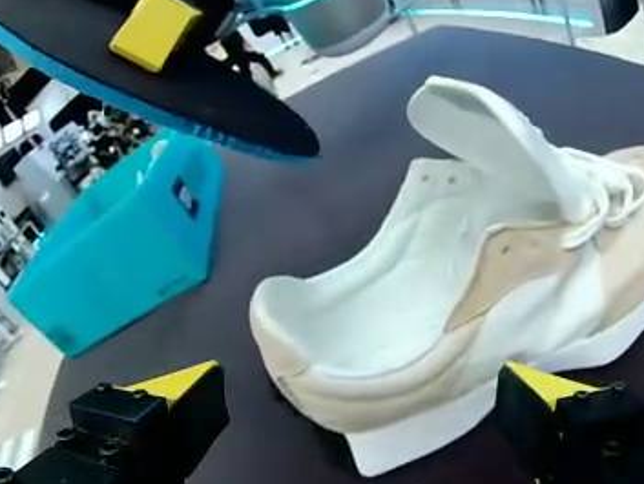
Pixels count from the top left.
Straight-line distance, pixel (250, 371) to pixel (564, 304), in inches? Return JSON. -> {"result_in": 9.7}
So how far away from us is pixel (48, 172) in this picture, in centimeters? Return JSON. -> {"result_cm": 590.4}
